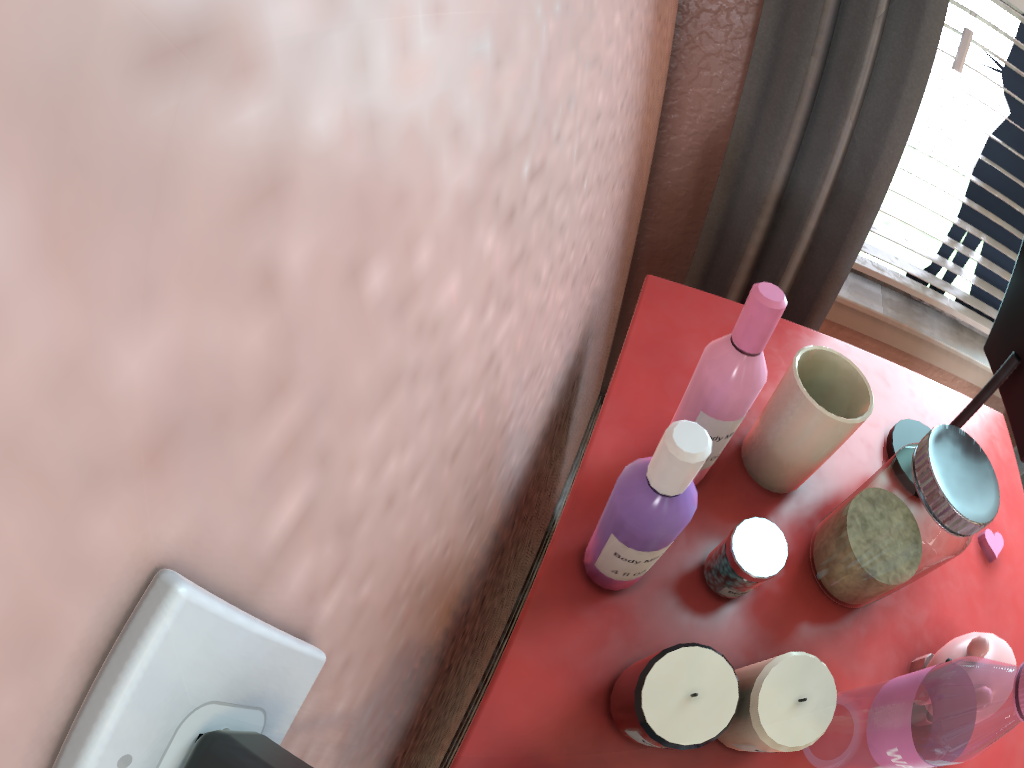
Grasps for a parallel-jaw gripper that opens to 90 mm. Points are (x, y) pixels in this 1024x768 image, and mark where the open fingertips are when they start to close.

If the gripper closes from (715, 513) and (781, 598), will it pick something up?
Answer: Yes

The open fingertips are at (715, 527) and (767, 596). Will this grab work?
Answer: Yes

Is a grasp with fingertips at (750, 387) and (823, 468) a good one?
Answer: No

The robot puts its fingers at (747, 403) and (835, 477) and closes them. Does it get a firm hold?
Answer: No

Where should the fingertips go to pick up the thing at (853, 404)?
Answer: [[775, 371], [857, 443]]

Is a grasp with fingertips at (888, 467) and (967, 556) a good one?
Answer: Yes

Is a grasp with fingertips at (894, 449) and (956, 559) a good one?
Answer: Yes

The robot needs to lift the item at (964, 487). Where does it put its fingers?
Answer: [[905, 443], [967, 548]]

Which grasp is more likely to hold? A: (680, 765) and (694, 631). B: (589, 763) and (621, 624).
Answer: A

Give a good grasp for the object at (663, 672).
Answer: [[669, 632], [681, 762]]

